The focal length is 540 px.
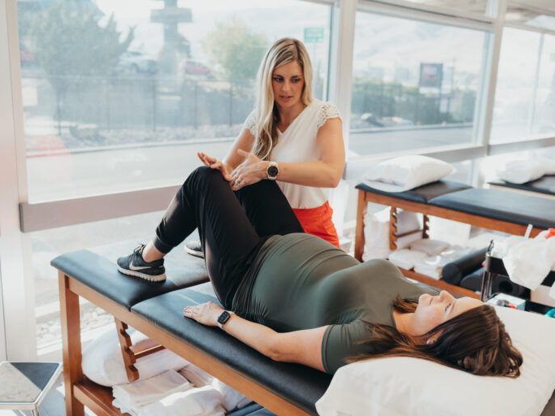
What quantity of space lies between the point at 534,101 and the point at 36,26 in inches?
197

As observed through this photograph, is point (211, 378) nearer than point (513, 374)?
No

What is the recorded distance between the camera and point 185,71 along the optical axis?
2.75 metres

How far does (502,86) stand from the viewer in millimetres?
5038

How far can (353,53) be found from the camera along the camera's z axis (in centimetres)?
354

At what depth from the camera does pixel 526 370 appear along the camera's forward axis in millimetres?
1161

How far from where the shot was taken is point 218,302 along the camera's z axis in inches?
66.8

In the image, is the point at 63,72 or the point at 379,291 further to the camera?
the point at 63,72

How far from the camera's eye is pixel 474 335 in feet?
3.82

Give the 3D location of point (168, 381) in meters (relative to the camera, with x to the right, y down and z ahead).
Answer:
(-0.38, 0.61, 1.89)

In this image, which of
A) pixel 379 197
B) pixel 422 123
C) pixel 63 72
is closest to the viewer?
pixel 63 72

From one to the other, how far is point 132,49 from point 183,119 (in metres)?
0.44

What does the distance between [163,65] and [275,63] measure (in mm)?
874

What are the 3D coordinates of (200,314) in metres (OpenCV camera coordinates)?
(-0.22, 0.30, 1.54)

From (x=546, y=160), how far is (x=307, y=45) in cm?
257

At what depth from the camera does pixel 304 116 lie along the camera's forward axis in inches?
82.1

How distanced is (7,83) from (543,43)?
510 cm

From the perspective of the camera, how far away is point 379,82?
3924 mm

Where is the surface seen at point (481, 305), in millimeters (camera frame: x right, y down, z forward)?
(464, 223, 1212)

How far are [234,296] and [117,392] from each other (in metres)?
0.59

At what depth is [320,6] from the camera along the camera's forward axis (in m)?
3.37

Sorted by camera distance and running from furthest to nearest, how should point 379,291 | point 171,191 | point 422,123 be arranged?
point 422,123, point 171,191, point 379,291

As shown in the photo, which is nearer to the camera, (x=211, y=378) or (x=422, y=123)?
(x=211, y=378)
